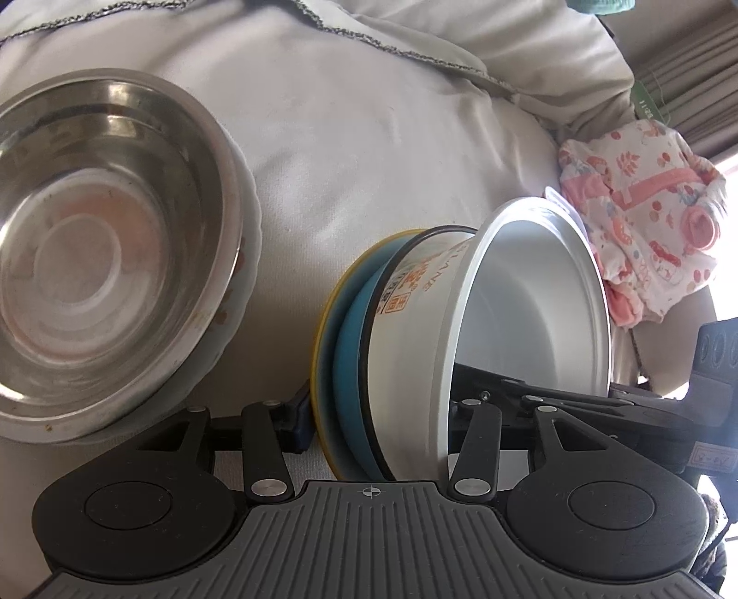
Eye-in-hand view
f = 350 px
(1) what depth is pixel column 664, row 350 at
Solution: approx. 48.8 centimetres
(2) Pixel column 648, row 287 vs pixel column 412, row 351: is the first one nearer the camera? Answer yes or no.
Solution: no
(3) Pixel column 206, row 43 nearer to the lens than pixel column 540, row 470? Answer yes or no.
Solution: no
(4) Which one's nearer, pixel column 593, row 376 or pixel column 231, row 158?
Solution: pixel column 231, row 158
